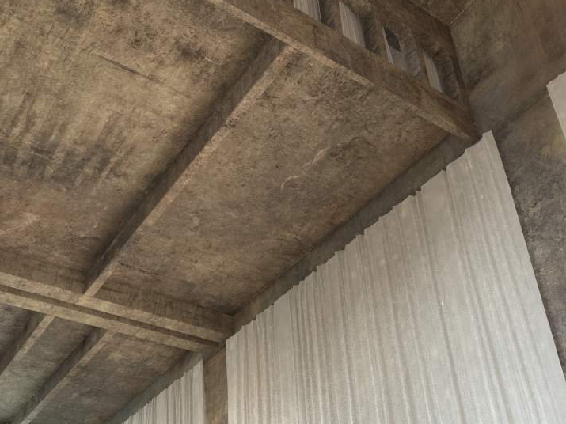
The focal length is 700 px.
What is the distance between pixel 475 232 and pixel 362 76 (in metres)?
2.79

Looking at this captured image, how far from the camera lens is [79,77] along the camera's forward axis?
10490mm

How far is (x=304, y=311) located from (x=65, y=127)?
5492mm

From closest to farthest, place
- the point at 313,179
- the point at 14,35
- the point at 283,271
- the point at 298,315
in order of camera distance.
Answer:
1. the point at 14,35
2. the point at 313,179
3. the point at 298,315
4. the point at 283,271

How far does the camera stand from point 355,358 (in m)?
11.6

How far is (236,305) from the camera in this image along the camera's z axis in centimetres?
1577

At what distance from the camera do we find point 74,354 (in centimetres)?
1685

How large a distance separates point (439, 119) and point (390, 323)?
324 cm

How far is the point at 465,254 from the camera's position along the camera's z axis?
1037 centimetres

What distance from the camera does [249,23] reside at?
930 centimetres

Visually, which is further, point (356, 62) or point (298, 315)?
point (298, 315)

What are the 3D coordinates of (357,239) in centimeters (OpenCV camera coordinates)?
(134, 50, 1272)

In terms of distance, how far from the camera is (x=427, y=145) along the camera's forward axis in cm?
1211

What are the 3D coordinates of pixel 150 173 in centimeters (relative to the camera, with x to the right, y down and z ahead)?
(-228, -65, 1217)

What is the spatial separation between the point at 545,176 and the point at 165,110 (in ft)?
18.6

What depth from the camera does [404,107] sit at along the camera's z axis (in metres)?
10.6

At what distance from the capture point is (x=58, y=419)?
66.9ft

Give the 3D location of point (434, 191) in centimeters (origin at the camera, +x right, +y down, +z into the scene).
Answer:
(245, -31, 1150)

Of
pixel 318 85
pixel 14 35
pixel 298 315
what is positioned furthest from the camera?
pixel 298 315

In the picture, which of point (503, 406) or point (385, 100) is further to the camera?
point (385, 100)

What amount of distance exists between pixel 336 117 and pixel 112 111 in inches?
139

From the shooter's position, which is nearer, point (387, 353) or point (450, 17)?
point (387, 353)

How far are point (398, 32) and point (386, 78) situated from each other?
6.26ft
